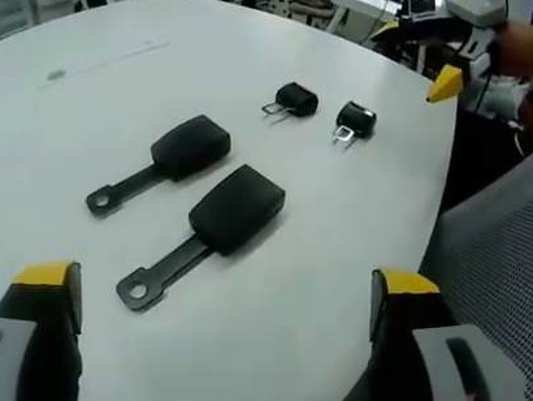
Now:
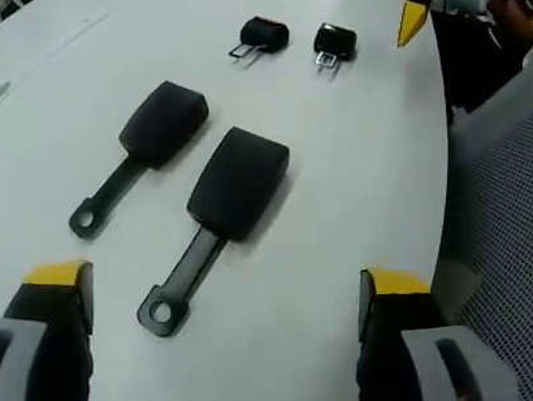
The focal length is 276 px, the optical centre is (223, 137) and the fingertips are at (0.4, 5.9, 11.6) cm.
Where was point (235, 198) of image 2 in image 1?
[231, 217]
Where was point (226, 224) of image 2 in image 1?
[217, 238]
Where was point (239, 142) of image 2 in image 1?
[246, 177]
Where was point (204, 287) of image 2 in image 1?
[183, 281]
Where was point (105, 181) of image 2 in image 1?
[128, 177]
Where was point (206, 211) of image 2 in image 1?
[203, 222]
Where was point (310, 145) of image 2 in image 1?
[306, 197]
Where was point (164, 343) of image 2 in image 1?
[134, 316]
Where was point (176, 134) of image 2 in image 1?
[198, 159]
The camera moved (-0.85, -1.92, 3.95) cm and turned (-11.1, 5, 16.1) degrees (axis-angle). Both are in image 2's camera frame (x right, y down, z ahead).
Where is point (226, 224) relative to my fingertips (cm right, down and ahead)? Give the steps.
Same point in image 1: (217, 238)
Lens distortion: small
Without the rotation = (217, 238) rotated by (11.1, -5, -16.1) degrees = (214, 183)
Disparity in y = 183 - 224 = -41 px
Pixels from centre = 183 - 137 = 46 px
Depth = (focal length * move down - pixels from centre * move ahead) / disparity = (276 * (-1.92) - 46 * 3.95) / (-41) = (-529.92 - 181.7) / (-41) = -711.62 / (-41) = 17.4 cm
Right of the camera: about 0.2 cm
Down from the camera: about 5.7 cm
From the fingertips = (right, down, depth) - fingertips = (0.2, 5.7, 17.4) - (0.4, 5.9, 11.6) = (-0.2, -0.2, 5.8) cm
If I closed now, would that point be between the fingertips? no
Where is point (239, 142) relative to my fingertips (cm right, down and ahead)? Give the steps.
Same point in image 1: (246, 177)
Lens distortion: small
Without the rotation = (246, 177) rotated by (11.1, -5, -16.1) degrees = (225, 119)
Disparity in y = 119 - 142 = -23 px
Pixels from centre = 119 - 137 = -18 px
Depth = (focal length * move down - pixels from centre * move ahead) / disparity = (276 * (-1.92) - (-18) * 3.95) / (-23) = (-529.92 - (-71.1)) / (-23) = -458.82 / (-23) = 19.9 cm
Right of the camera = (x - centre x) * depth / focal length = (239 - 223) * 19.9 / 276 = 1.2 cm
Down from the camera = (y - centre y) * depth / focal length = (142 - 137) * 19.9 / 276 = 0.4 cm
From the fingertips = (right, down, depth) - fingertips = (1.2, 0.4, 19.9) - (0.4, 5.9, 11.6) = (0.8, -5.5, 8.3) cm
If I closed now, would that point be between the fingertips? no
